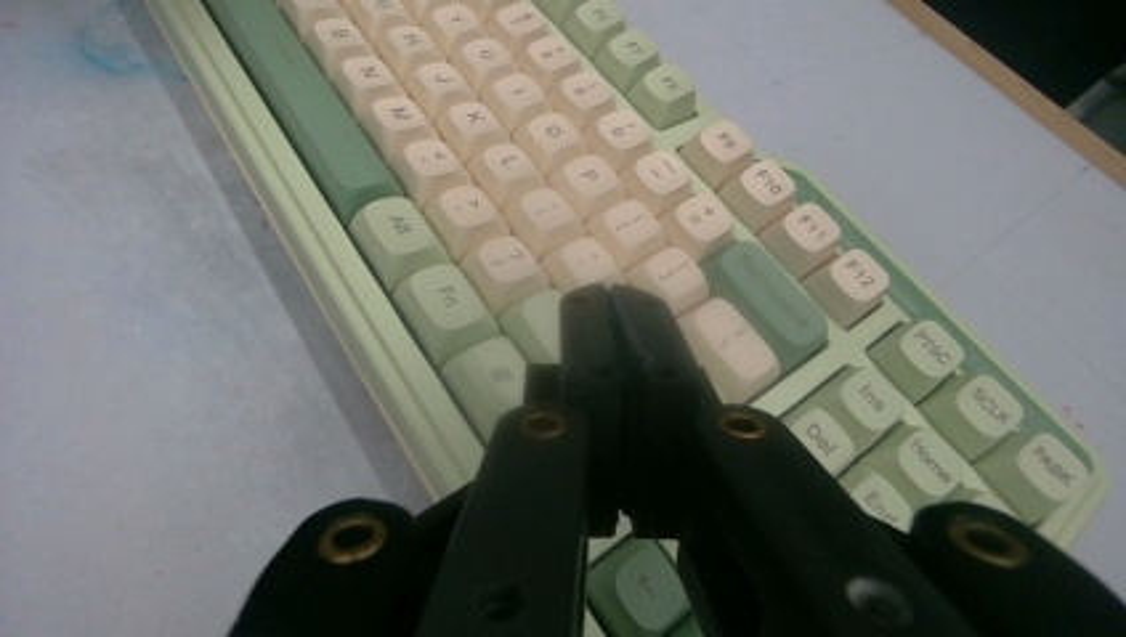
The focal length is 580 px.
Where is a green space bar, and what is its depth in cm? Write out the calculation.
Position in the image: (346, 165)
Endpoints: (277, 116), (325, 83)
Size in the image = √((325 − 277)² + (116 − 83)²) = 58 px
True size ≈ 1.6 cm
Depth = focal length × true size / size in the image = 580 × 1.6 / 58 = 16.0 cm
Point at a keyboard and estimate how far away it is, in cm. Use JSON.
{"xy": [495, 163], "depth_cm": 16.1}
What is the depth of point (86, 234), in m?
0.15
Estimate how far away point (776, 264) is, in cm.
15.9
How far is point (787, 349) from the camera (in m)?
0.15
